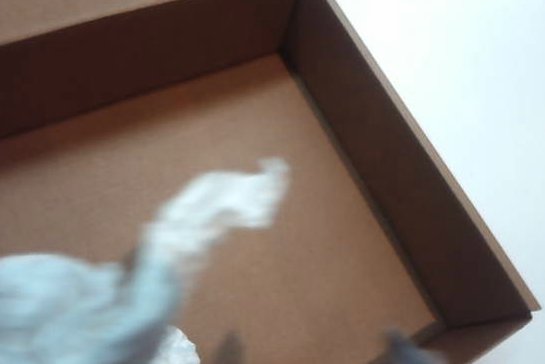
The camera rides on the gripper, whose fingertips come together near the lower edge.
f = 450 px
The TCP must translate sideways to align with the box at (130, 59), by 0.063 m to the left.
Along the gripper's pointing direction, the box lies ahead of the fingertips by 0.152 m.
